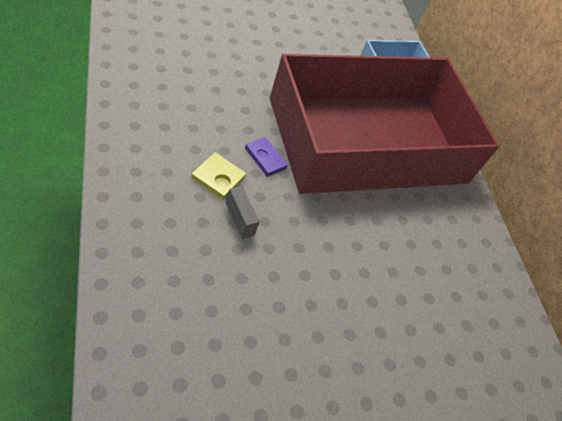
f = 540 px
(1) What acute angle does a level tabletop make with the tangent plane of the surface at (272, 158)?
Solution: About 1 degree.
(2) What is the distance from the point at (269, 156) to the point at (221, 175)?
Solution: About 9.2 centimeters.
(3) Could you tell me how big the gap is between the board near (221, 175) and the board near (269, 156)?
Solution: About 3.4 centimeters.
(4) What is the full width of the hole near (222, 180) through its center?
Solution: About 2.6 centimeters.
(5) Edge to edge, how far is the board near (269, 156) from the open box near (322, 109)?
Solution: About 0.8 centimeters.
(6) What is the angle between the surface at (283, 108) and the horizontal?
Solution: About 90 degrees.
